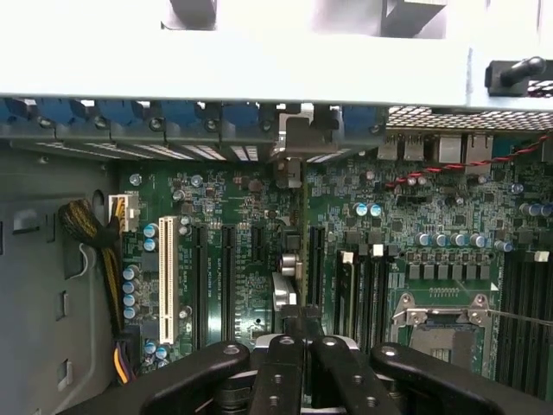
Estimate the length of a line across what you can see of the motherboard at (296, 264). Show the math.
Real size ≈ 27.5 cm
Edges: (123, 261), (504, 269)
Apparent size = √((504 - 123)² + (269 - 261)²) = 381 px
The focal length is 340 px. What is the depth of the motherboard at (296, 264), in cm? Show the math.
Distance = focal length × real size / apparent size = 340 × 27.5 / 381 = 24.5 cm
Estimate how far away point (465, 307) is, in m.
0.248
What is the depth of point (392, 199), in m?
0.241
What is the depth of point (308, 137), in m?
0.126
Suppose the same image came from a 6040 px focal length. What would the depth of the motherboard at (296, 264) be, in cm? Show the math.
Distance = focal length × real size / apparent size = 6040 × 27.5 / 381 = 436.0 cm
